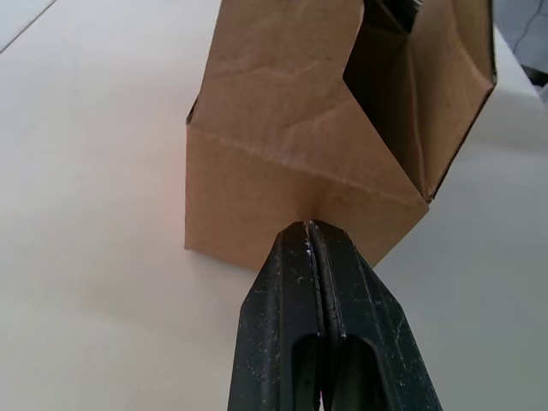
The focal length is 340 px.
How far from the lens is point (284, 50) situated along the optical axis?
0.088m

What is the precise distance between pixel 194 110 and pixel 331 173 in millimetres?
40

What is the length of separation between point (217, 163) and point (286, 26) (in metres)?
0.041

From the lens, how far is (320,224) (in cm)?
8.7

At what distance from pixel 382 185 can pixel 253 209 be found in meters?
0.038

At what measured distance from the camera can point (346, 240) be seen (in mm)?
77

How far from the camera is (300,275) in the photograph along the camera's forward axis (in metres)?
0.068

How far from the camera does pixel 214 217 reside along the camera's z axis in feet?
0.359

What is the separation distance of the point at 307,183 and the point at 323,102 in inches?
0.86

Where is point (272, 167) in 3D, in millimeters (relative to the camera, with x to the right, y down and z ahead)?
(0, -10, 92)

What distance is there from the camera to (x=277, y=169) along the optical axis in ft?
0.301

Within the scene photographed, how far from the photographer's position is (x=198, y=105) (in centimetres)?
9.0

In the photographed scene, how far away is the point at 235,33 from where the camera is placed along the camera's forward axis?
0.090 m

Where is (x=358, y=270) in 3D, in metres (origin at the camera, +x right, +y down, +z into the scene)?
(0.017, 0.013, 0.067)

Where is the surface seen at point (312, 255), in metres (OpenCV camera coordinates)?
(0.009, 0.012, 0.075)

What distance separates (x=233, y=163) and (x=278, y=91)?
0.023 metres

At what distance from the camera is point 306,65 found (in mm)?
87
